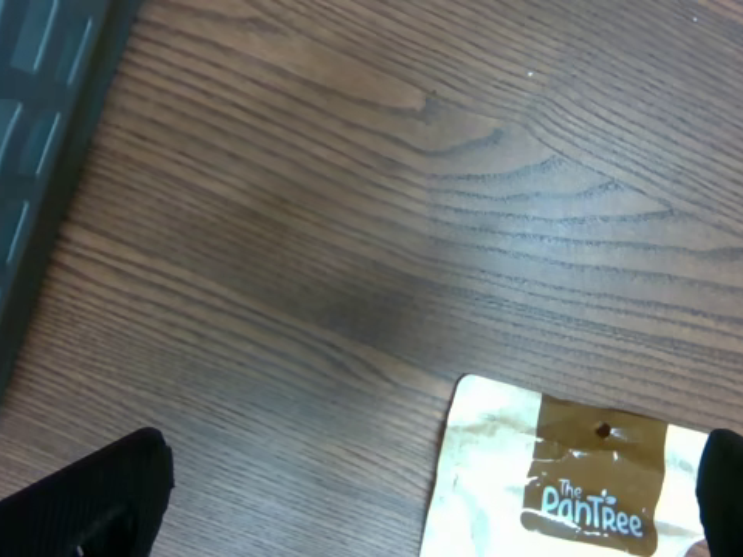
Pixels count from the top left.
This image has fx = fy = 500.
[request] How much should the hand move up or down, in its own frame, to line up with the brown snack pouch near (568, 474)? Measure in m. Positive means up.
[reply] -0.136
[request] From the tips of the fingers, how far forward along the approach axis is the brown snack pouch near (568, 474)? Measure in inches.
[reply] 4.8
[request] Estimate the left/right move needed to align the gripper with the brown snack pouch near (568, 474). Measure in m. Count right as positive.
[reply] 0.075
